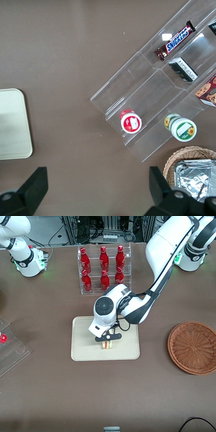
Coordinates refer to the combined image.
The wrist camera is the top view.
[request] What's the depth of point (49, 126) in this frame? [centimetres]
[reply] 64.5 centimetres
[request] Tell me the distance between the camera and point (122, 95). [centimetres]
[reply] 61.5 centimetres
[request] What is the distance between the camera and point (155, 139)? [centimetres]
[reply] 59.2 centimetres
[request] How far apart are point (56, 110) and point (155, 139) in real space, point to point? [centimetres]
[reply] 35.3 centimetres
